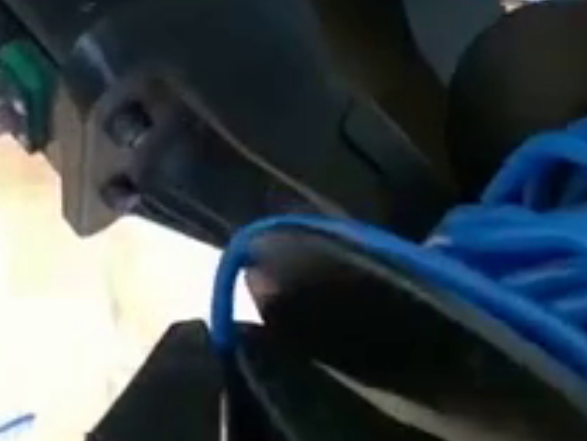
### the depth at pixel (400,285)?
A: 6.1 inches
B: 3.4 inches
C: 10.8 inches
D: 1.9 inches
B: 3.4 inches

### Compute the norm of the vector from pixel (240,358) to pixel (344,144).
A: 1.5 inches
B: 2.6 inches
A: 1.5 inches

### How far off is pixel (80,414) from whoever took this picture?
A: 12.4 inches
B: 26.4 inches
A: 12.4 inches

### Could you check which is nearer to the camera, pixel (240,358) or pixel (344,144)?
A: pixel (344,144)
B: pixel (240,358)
B: pixel (240,358)

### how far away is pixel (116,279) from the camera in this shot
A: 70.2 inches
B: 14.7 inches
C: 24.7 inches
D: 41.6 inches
B: 14.7 inches

